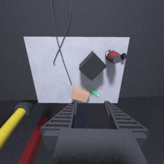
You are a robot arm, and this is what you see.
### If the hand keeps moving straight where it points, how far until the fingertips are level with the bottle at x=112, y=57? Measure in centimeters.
About 28.4 cm

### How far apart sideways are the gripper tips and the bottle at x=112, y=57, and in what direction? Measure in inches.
Right: 4.0 in

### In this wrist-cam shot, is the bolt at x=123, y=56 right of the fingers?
Yes

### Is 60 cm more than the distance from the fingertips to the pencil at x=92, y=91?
Yes

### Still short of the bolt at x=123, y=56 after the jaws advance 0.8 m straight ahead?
No

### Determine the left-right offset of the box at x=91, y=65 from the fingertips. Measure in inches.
Right: 0.8 in

